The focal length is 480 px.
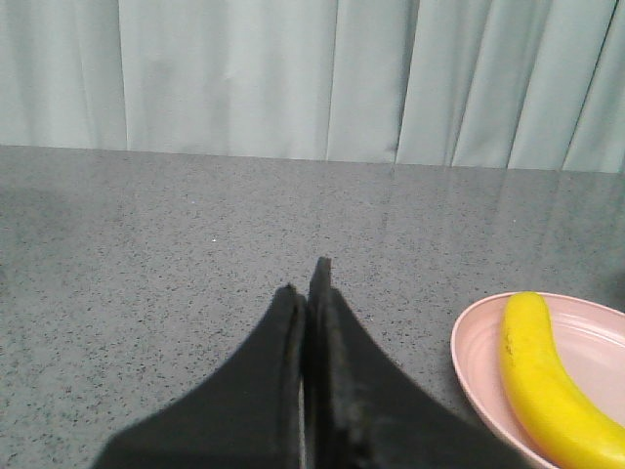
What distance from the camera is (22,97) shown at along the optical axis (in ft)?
2.43

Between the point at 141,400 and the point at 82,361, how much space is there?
6.5 cm

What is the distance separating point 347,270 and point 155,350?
0.663 feet

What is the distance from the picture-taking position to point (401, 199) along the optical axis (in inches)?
25.90

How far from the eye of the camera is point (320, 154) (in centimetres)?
79.3

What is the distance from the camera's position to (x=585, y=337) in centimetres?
40.1

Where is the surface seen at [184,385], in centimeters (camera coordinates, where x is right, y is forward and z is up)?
(-9.3, 34.6, -12.4)

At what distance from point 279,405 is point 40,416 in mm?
322

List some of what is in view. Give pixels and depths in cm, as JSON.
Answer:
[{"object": "grey table", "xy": [177, 253], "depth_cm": 50.5}, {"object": "pink plate", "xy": [478, 366], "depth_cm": 35.9}]

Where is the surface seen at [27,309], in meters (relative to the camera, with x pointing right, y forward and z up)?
(-0.244, 0.412, -0.082)

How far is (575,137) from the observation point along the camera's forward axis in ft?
2.60

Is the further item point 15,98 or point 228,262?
point 15,98

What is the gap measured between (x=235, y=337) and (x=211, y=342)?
20mm

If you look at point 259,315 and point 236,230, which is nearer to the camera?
point 259,315

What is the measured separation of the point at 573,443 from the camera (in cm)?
28.0

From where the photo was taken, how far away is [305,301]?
122 millimetres

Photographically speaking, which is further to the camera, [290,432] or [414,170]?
[414,170]

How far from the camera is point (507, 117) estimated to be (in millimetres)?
784
